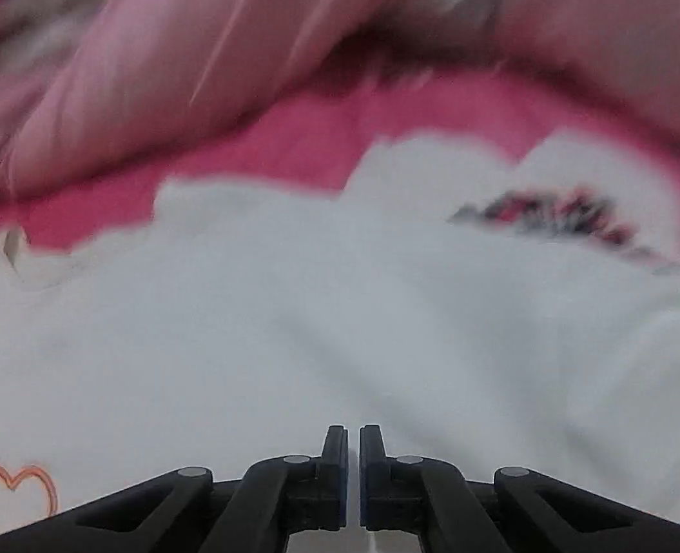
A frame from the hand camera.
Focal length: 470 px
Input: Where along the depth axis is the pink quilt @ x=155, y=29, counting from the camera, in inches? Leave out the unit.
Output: 9.6
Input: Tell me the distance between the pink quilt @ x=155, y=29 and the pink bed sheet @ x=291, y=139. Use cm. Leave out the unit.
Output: 10.8
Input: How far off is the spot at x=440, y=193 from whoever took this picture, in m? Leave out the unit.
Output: 0.229
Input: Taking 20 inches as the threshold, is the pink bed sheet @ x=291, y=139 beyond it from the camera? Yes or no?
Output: no
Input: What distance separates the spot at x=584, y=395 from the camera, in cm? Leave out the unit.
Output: 15.8
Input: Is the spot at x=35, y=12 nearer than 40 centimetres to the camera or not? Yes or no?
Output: yes
